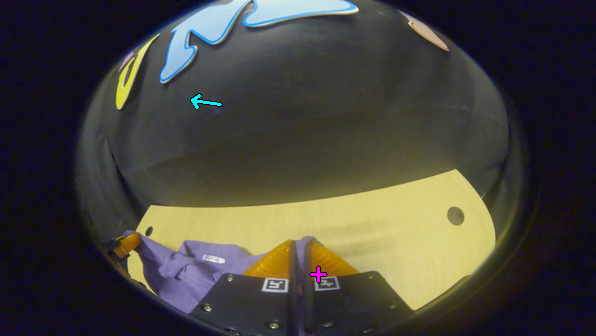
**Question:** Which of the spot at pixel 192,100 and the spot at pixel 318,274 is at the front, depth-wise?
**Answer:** The spot at pixel 318,274

